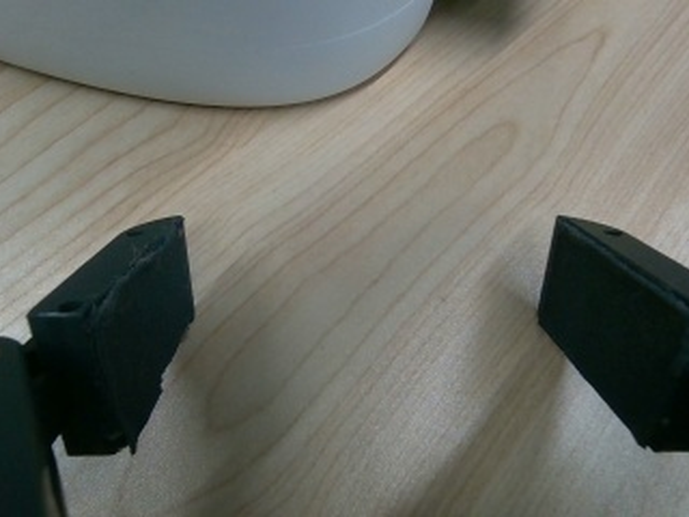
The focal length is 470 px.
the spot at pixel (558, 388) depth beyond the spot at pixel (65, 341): 3.7 centimeters
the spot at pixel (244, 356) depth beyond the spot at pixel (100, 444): 3.3 centimeters
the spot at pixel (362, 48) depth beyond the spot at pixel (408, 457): 2.4 centimeters
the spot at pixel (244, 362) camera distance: 9.9 centimeters
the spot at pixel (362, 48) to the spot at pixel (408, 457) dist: 9.4 centimeters
